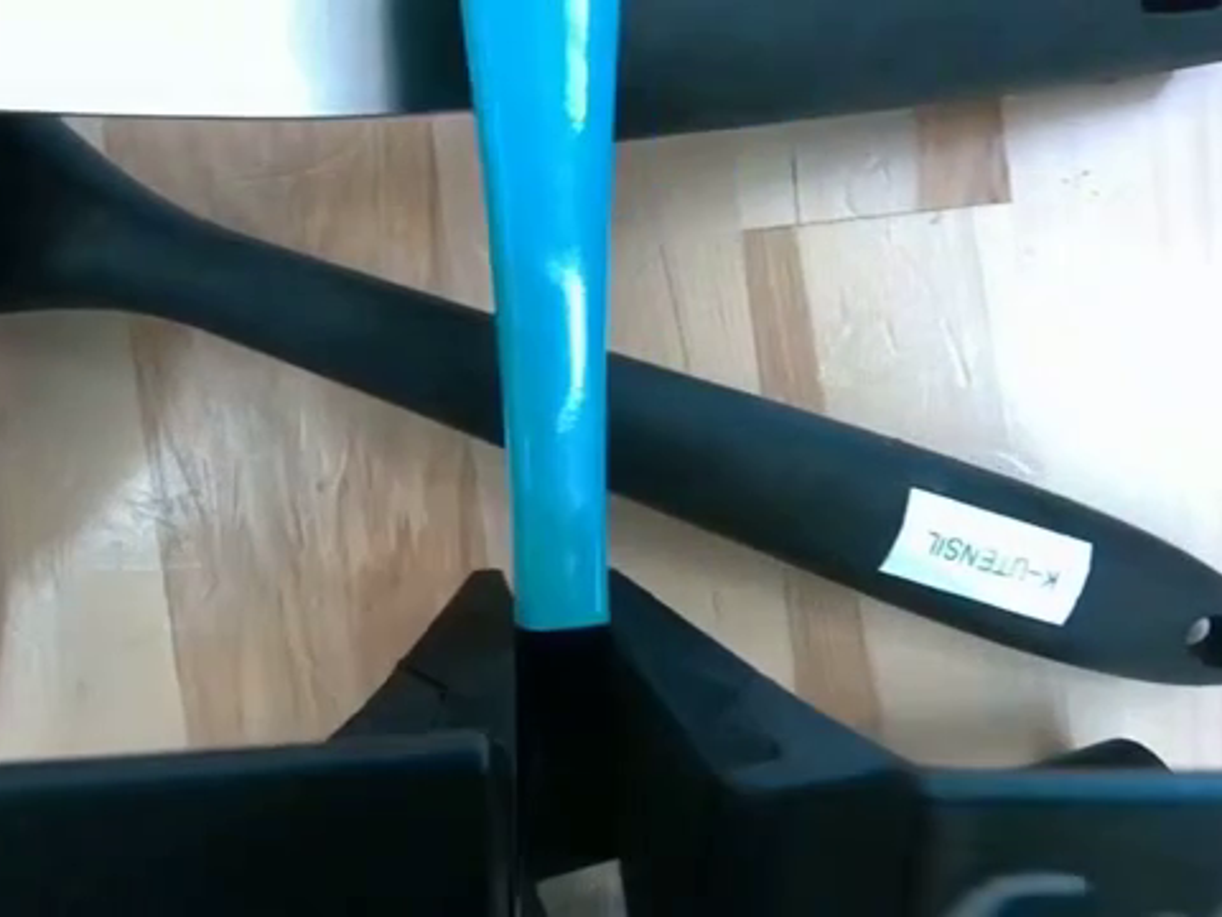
[request] Going from the bottom of the image toward the top, which do you get to later: the teal handle at [540, 306] or the black handle at [693, 485]?
[reply] the teal handle
[request] Sorting by position in the frame with the lowest in the image listed first, which of the teal handle at [540, 306] or the black handle at [693, 485] comes first?
[reply] the black handle
